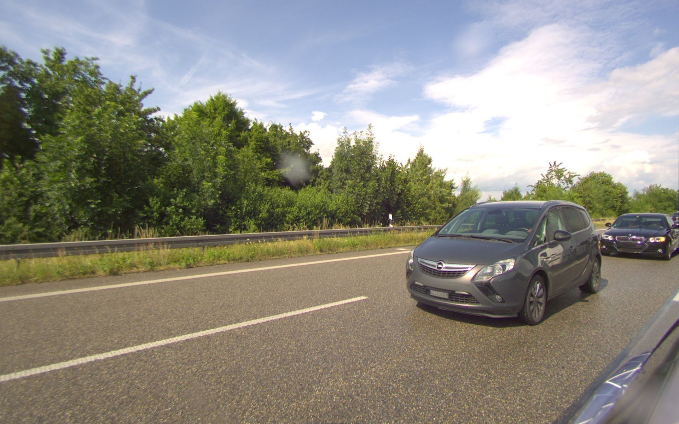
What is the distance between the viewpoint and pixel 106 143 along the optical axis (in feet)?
36.5

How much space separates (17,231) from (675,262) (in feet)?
60.9

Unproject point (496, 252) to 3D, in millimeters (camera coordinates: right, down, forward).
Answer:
(2089, 553, 4538)

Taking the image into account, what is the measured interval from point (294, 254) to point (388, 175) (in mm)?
9020

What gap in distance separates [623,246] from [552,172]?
48.0 m

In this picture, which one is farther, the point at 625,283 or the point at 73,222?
the point at 73,222

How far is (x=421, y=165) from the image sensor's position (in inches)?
1109

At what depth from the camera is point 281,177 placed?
65.5 feet

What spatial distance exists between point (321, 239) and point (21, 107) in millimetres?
13459

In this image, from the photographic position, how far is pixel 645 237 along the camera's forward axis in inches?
426

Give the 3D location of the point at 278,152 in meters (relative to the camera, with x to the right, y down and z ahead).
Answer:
(-3.64, -3.41, 22.45)

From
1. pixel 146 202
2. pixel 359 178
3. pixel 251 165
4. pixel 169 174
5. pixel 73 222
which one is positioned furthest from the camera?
pixel 359 178

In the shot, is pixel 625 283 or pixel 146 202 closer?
pixel 625 283

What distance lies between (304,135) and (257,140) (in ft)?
19.6

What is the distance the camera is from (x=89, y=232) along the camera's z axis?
1089 centimetres

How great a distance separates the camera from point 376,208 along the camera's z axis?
18323mm

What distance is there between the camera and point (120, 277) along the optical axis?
308 inches

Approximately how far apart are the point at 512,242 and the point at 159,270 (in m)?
7.89

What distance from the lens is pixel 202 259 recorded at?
9855 millimetres

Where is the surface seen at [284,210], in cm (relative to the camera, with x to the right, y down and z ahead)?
(-222, 10, 1528)

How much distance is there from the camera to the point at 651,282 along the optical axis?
23.1ft

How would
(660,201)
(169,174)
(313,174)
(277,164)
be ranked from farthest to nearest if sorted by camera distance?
(660,201) → (313,174) → (277,164) → (169,174)
